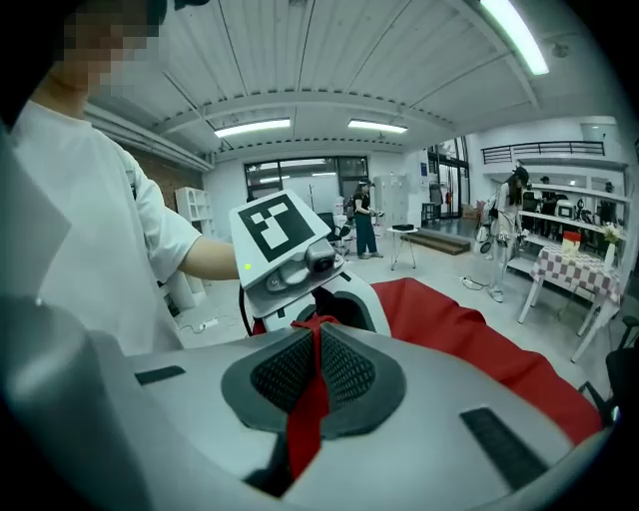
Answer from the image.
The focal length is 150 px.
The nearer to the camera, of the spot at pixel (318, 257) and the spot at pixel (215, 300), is the spot at pixel (318, 257).
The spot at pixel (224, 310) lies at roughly 1.7 m from the camera.
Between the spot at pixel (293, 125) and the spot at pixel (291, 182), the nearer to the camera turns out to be the spot at pixel (293, 125).
